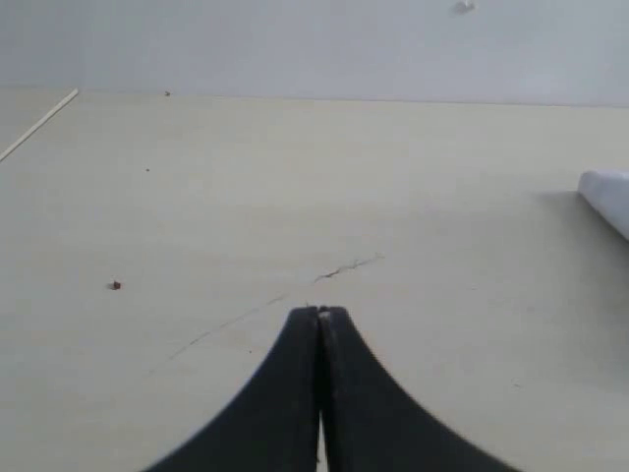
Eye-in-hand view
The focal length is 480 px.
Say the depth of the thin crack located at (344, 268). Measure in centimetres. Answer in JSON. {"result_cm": 39.2}
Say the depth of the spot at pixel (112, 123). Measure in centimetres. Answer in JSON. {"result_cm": 59.7}
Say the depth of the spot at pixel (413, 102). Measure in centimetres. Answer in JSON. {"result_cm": 65.9}
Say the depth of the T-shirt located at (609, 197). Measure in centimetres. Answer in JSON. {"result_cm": 43.5}
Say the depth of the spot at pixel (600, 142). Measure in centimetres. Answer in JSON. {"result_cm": 57.1}
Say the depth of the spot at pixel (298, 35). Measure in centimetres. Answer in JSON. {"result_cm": 61.0}
